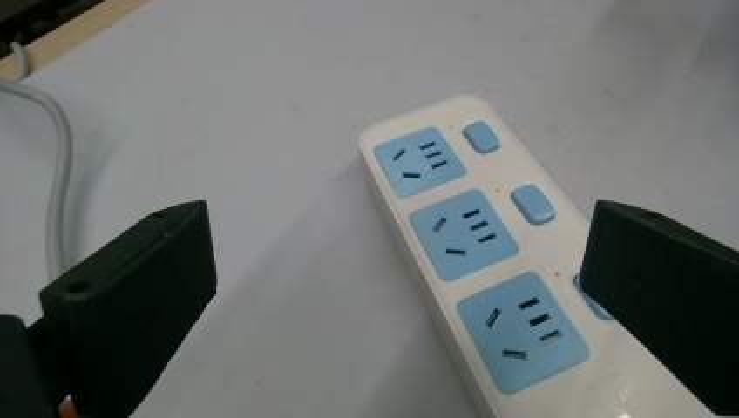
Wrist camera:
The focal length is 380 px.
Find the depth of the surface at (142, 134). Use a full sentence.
The surface at (142, 134) has a depth from the camera of 252mm.
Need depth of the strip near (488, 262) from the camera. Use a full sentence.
The depth of the strip near (488, 262) is 147mm.
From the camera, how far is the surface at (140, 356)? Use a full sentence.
Measured from the camera, the surface at (140, 356) is 66mm away.
